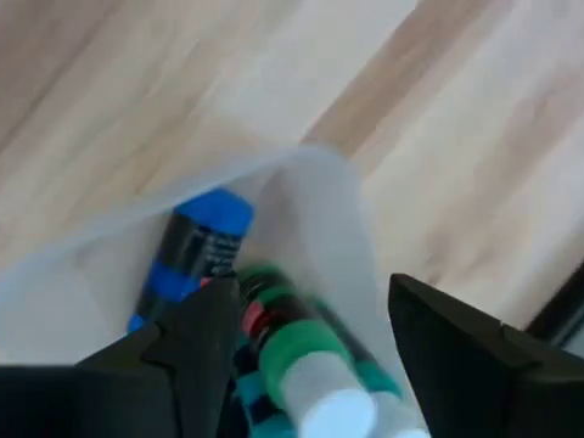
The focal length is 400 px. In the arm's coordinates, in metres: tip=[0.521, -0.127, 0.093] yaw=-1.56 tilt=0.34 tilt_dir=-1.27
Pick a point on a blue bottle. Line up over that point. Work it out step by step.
Blue bottle: pixel (194, 248)
Going straight down, the gripper lands at: (247, 219)
Gap right in the image ≈ -0.025 m
Gap up in the image ≈ -0.010 m
Image right, in the arm's axes = (cos(yaw), sin(yaw)) = (cos(-1.56), sin(-1.56)) = (0.011, -1.000)
Image up, in the arm's axes = (-sin(yaw), cos(yaw)) = (1.000, 0.011)
Move = gap right × image right + gap up × image up = -0.025 × (0.011, -1.000) + (-0.010) × (1.000, 0.011) = (-0.010, 0.025) m
Target = tip + move = (0.521, -0.127) + (-0.010, 0.025) = (0.511, -0.102) m
Length of the move = √((-0.010)² + 0.025²) = 0.027 m
Lined up to begin with (within 0.02 m)? 0.027 ≥ 0.02, so no
